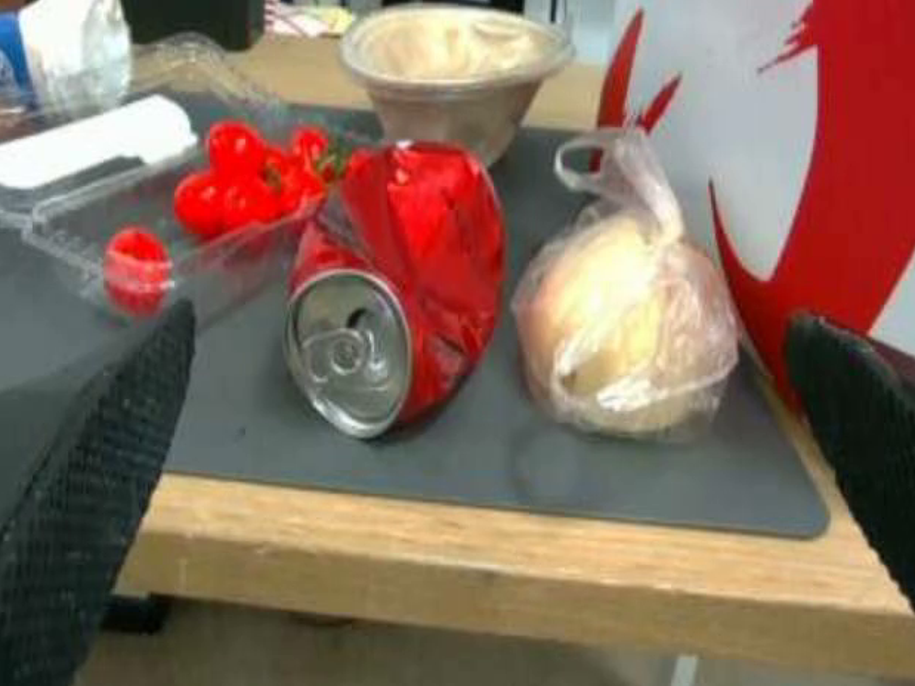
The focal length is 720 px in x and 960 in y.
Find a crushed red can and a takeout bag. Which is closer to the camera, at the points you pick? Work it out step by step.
Crushed red can: pixel (435, 209), depth ≈ 32.7 cm
Takeout bag: pixel (874, 14), depth ≈ 25.1 cm
Comparison: 25.1 < 32.7
Closer to the camera: takeout bag
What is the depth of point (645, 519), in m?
0.256
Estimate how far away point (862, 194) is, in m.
0.262
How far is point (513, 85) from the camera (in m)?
0.429
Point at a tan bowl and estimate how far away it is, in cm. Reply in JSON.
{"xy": [464, 51], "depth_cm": 56.3}
